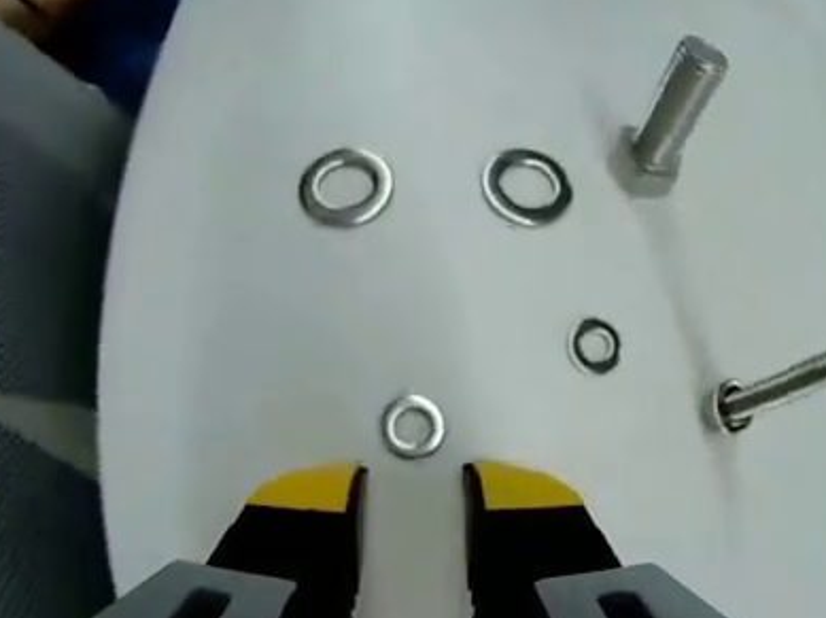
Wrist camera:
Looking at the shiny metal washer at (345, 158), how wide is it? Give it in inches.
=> 1.4 in
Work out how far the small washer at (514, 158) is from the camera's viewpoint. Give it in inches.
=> 6.9 in
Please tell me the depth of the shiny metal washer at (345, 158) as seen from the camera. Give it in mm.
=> 178 mm
